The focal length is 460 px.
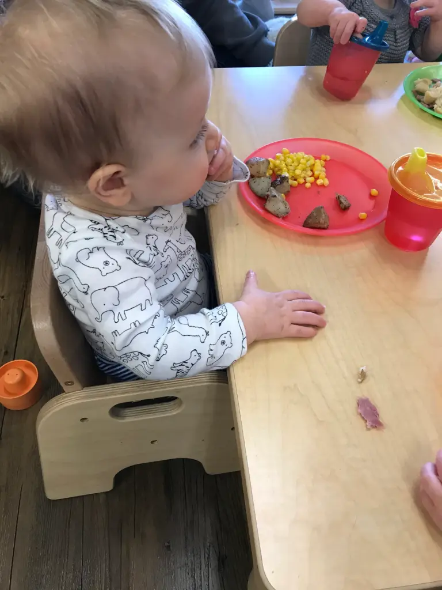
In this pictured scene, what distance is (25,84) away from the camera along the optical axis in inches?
16.5

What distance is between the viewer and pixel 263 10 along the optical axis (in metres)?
1.80

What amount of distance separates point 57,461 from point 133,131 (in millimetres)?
657

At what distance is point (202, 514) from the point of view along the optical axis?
1.06 meters

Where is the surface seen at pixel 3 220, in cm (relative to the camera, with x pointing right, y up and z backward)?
(-77, 26, -163)

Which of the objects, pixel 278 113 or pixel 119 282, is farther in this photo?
pixel 278 113

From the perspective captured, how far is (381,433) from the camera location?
0.48 meters

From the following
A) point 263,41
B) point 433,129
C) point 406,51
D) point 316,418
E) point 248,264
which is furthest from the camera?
point 263,41

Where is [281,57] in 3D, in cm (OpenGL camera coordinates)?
(16, 63, -121)

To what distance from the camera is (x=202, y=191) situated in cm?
73

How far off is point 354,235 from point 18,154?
1.54ft

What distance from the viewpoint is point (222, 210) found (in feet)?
2.38

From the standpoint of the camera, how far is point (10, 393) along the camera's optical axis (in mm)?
1178

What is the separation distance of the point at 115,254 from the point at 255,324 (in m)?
0.19

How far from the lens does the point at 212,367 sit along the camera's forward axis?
1.92 feet

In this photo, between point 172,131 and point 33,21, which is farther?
point 172,131

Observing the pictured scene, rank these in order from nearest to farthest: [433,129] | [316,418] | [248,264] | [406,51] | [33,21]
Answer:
[33,21], [316,418], [248,264], [433,129], [406,51]

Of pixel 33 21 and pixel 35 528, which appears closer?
pixel 33 21

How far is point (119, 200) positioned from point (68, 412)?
36 centimetres

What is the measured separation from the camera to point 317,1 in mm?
1020

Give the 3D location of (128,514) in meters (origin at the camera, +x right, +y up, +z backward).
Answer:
(-0.21, -0.50, -1.05)

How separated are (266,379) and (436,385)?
0.19 m

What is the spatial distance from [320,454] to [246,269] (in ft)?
0.90
